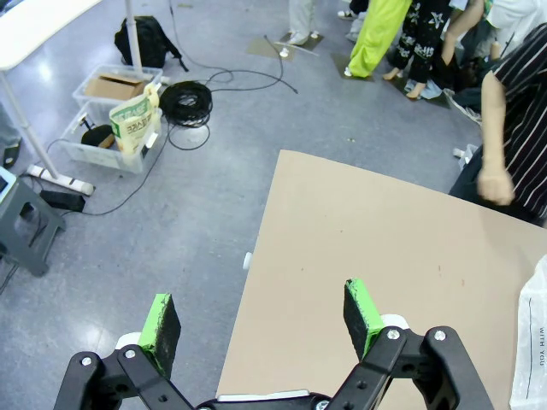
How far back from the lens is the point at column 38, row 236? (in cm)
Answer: 139.4 centimeters
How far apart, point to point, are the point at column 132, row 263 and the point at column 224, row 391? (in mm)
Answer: 1243 millimeters
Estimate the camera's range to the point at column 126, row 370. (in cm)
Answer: 8.1 centimeters
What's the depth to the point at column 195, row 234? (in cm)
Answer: 150.7 centimeters
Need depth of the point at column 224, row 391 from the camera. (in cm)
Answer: 35.7 centimeters
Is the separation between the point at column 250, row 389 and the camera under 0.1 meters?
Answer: No
